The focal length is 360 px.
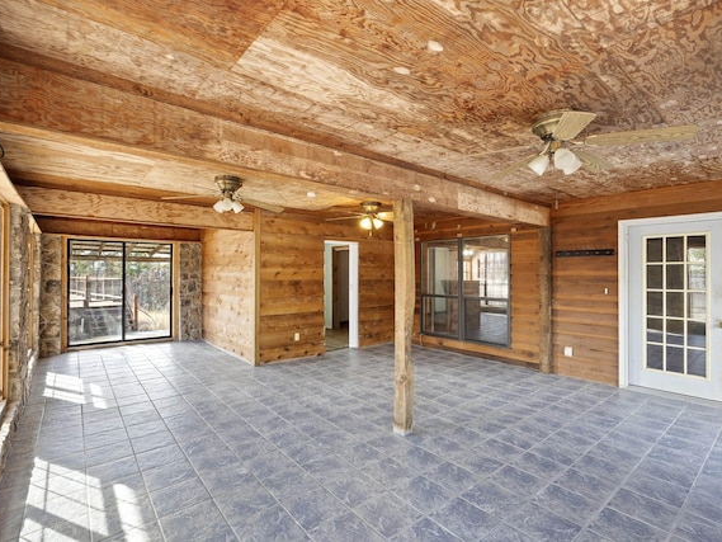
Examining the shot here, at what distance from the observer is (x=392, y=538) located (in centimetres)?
201

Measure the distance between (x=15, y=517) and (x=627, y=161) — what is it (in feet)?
17.1

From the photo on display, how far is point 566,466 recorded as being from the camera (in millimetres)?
2803

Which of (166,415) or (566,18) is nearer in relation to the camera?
(566,18)

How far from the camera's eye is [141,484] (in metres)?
2.46

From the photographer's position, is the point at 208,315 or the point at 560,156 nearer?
the point at 560,156

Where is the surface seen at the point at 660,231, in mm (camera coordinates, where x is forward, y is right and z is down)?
(4542, 3599, -474)

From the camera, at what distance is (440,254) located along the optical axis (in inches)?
274

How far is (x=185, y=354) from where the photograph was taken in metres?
6.29

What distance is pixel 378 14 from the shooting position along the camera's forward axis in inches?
53.1

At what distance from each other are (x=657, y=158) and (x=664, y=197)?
157cm

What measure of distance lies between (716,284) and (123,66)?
18.7ft

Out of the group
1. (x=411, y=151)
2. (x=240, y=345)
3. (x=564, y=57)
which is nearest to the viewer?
(x=564, y=57)

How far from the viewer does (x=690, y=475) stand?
2.73m

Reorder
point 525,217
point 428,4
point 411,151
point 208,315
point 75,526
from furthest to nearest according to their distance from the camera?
1. point 208,315
2. point 525,217
3. point 411,151
4. point 75,526
5. point 428,4

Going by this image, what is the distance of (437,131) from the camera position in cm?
251

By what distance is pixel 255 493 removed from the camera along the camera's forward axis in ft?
7.85

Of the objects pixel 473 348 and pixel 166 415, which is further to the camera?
pixel 473 348

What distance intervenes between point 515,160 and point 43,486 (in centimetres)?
430

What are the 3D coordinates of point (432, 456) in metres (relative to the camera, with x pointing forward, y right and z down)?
(2.92, 0.56, 1.47)

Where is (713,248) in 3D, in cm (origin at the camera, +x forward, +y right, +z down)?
(419, 389, -25)

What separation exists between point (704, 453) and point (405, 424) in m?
2.39

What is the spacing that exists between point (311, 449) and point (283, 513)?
0.77 meters
